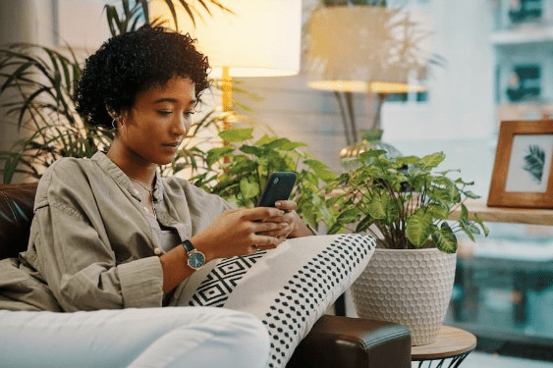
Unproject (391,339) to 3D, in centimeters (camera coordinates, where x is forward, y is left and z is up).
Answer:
(154, -22, -29)

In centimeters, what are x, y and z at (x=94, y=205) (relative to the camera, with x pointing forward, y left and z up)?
(158, 35, -4)

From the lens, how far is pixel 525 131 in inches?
112

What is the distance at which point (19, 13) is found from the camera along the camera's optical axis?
280 centimetres

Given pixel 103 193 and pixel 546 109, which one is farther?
pixel 546 109

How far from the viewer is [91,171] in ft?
5.34

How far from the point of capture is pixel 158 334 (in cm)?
128

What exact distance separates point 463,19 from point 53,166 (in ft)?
9.17

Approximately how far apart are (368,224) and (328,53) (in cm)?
197

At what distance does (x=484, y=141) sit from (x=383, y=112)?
57cm

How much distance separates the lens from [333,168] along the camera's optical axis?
418 cm

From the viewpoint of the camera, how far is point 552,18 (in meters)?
3.65

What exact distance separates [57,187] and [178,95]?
315mm

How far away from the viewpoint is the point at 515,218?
255 cm

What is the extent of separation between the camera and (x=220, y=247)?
1497mm

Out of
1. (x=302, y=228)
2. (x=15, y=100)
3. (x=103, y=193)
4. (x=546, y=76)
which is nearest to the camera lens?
(x=103, y=193)

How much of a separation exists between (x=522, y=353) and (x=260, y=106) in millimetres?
1671

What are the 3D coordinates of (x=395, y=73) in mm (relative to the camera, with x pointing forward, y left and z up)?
(4031, -586, 547)

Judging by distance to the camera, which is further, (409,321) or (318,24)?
(318,24)

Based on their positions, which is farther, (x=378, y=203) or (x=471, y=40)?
(x=471, y=40)

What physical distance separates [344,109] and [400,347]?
2.76 meters

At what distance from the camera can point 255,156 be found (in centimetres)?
229

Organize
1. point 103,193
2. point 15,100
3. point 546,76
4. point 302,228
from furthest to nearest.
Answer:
1. point 546,76
2. point 15,100
3. point 302,228
4. point 103,193
